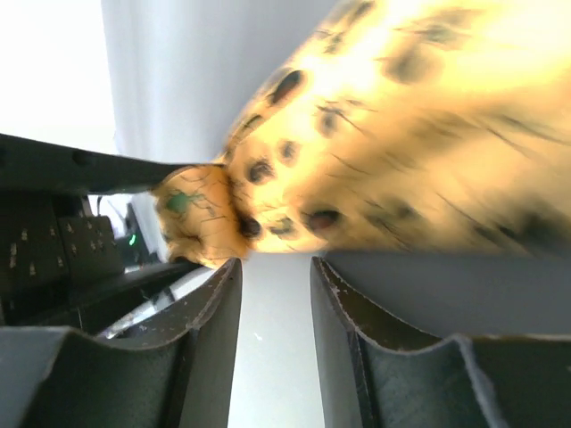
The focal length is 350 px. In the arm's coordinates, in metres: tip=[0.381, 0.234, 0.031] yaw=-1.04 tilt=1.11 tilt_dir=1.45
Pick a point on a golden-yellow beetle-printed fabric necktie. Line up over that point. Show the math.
Golden-yellow beetle-printed fabric necktie: at (411, 131)
Where the gripper would land: (305, 256)
Error right in the image ≈ 0.053 m
Error up in the image ≈ 0.057 m
Image right, in the arm's axes = (cos(yaw), sin(yaw)) = (cos(-1.04), sin(-1.04)) = (0.506, -0.862)
Image up, in the arm's axes = (-sin(yaw), cos(yaw)) = (0.862, 0.506)
Move = error right × image right + error up × image up = 0.053 × (0.506, -0.862) + 0.057 × (0.862, 0.506) = (0.076, -0.017) m
Goal = tip + move = (0.381, 0.234) + (0.076, -0.017) = (0.457, 0.217) m
Distance to move = √(0.076² + (-0.017)²) = 0.078 m
Already lined up (within 0.02 m)? 0.078 ≥ 0.02, so no
